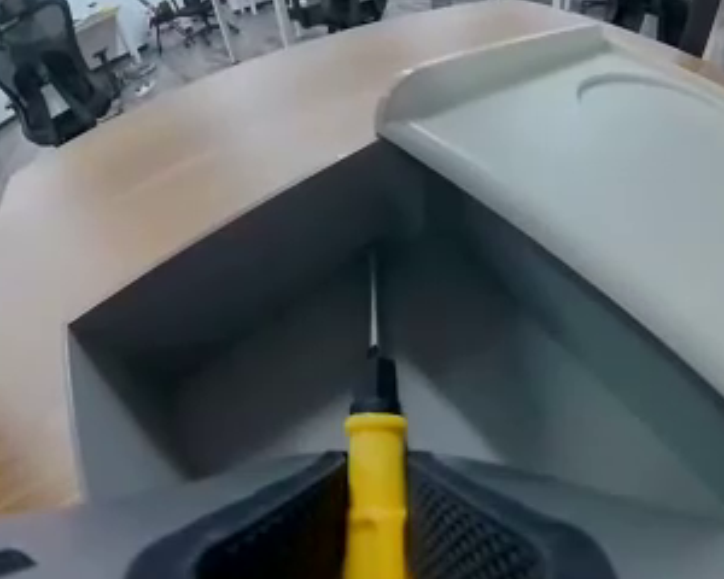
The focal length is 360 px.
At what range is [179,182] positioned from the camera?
0.242 m

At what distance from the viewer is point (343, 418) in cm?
12.6

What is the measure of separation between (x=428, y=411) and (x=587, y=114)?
12.0cm

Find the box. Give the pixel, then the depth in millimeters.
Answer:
(300, 283), 145 millimeters

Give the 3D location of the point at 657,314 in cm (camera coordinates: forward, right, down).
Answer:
(6.6, 6.4, 0.6)

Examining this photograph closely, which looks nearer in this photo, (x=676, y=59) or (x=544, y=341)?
(x=544, y=341)

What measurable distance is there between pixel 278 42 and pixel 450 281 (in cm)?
371.5

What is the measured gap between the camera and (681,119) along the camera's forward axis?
10.3 centimetres

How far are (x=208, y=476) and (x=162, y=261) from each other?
76mm

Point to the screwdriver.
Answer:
(375,572)

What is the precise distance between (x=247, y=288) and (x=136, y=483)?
0.240ft

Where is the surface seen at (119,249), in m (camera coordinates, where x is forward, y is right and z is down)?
(0.205, -0.152, -0.024)

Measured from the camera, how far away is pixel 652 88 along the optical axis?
0.385 ft

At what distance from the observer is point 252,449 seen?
12.2 centimetres

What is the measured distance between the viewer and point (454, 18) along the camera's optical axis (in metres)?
0.436

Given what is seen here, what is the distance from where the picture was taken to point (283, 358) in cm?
14.1

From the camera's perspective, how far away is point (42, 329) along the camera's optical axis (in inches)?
6.79

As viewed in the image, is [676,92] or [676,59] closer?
[676,92]

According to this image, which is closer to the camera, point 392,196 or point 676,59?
point 392,196
